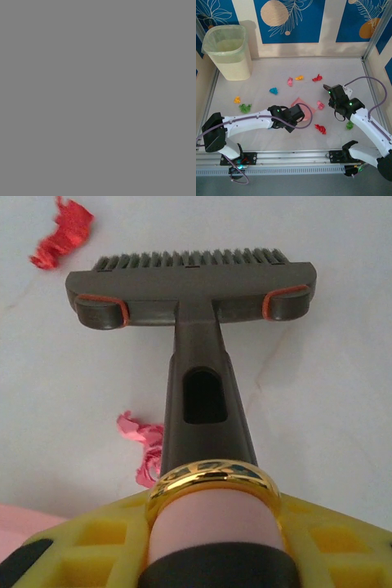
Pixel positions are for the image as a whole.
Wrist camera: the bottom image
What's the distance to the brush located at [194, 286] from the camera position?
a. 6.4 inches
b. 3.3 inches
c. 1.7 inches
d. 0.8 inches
a

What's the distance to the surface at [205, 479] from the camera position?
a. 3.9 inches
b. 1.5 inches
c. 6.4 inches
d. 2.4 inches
d

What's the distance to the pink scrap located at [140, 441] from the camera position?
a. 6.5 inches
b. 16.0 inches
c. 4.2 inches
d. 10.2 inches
d

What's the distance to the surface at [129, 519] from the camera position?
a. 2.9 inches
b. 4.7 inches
a

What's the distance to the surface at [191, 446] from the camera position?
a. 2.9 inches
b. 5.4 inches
a

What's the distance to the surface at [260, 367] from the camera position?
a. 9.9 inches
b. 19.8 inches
a

